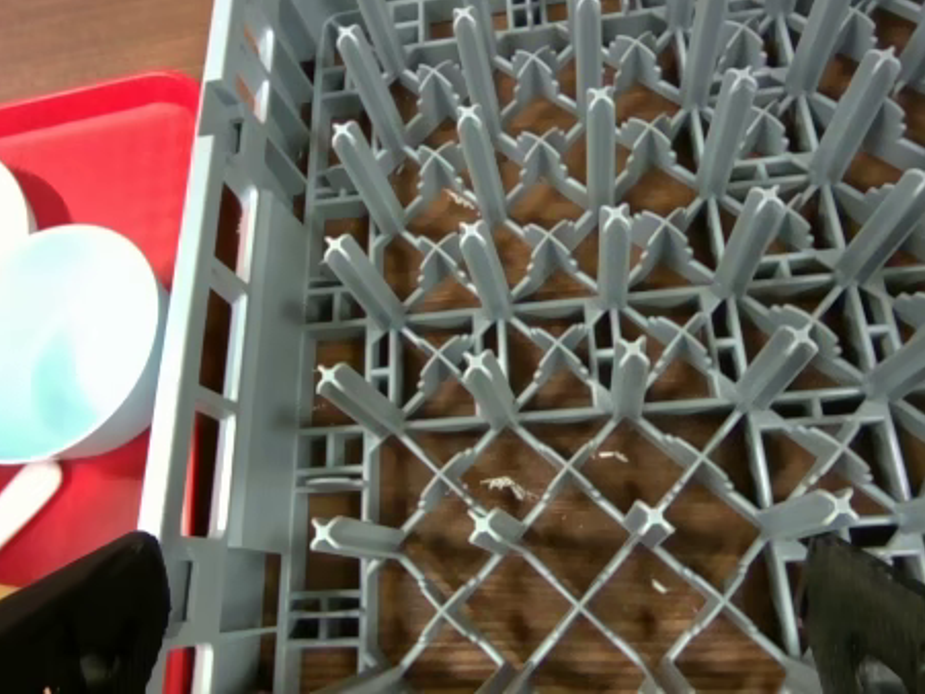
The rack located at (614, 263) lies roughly 0.191m from the fingertips.
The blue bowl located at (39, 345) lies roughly 0.354m from the fingertips.
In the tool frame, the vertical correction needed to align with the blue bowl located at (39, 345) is 0.088m down.
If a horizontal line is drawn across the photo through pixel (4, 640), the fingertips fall above it.
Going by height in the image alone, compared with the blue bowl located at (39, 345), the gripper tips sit lower.
